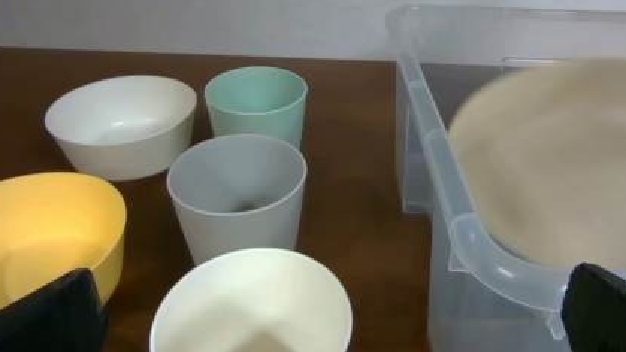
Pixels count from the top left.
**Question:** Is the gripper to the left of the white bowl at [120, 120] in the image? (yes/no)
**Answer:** no

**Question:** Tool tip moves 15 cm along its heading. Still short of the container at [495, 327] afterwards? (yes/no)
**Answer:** no

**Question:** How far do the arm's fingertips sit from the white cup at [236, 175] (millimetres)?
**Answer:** 227 mm

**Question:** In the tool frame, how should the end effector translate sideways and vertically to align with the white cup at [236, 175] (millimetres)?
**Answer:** 66 mm left, 96 mm down

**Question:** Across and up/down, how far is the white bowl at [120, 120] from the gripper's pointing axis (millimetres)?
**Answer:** 205 mm left, 125 mm down

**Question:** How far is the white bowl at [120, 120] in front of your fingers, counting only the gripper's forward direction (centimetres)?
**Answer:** 33.5 cm

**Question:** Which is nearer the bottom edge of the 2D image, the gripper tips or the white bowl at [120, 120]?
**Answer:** the gripper tips

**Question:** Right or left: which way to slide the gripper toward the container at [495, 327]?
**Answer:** right

